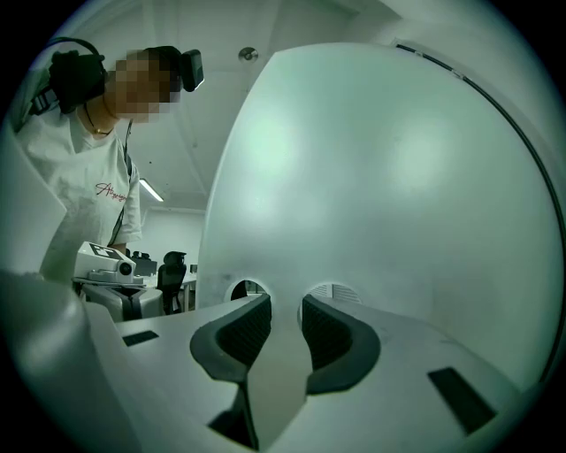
farthest of the surface at x=338, y=224 and the surface at x=293, y=139: the surface at x=293, y=139
camera depth of the surface at x=336, y=141: 131 millimeters
the surface at x=354, y=151 observed depth: 126 millimeters
the surface at x=325, y=239 observed depth: 118 millimeters
the surface at x=343, y=218 camera depth: 118 millimeters
measured depth of the surface at x=369, y=188: 118 millimeters
